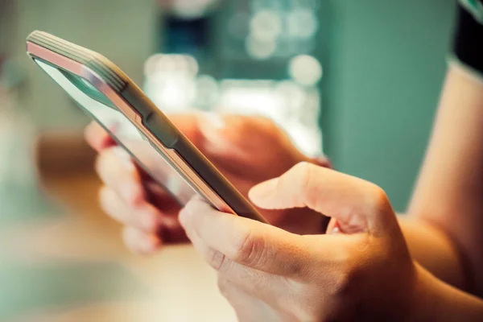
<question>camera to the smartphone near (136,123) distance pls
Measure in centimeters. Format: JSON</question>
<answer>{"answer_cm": 29.6}</answer>
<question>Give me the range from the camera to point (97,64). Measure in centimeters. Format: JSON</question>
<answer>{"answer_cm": 28.0}</answer>
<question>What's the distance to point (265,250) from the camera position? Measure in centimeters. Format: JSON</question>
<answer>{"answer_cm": 31.7}</answer>
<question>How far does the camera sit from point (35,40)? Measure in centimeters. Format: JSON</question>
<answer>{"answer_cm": 31.7}</answer>
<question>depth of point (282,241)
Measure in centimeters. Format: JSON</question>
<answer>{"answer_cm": 32.1}</answer>
